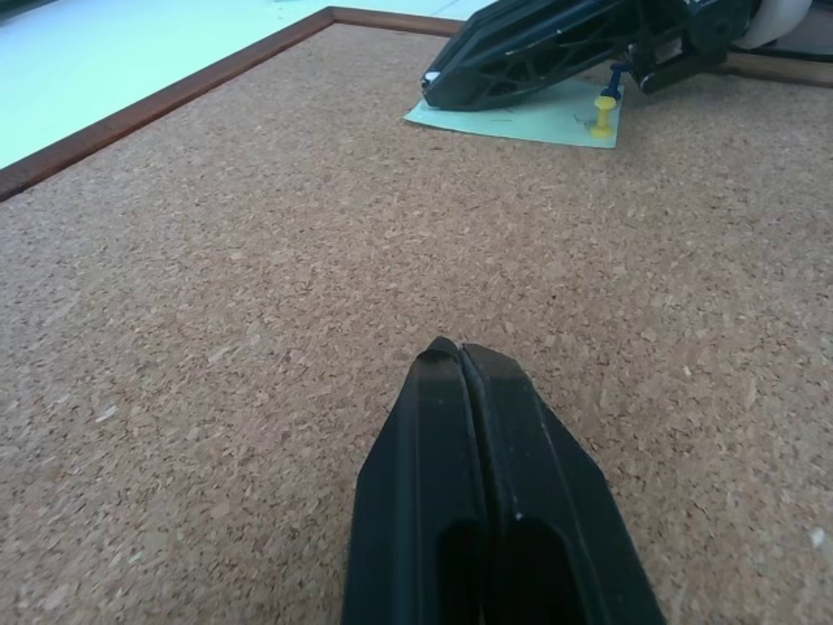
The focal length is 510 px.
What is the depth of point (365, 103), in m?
0.207
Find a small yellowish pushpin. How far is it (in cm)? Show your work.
Location: (600, 130)
Edges: (600, 136), (605, 96)
Apparent size = √((605 - 600)² + (136 - 96)²) = 40 px
Actual size ≈ 1.4 cm
Depth = focal length × actual size / apparent size = 510 × 1.4 / 40 = 17.9 cm
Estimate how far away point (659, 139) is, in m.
0.173
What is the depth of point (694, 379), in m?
0.106
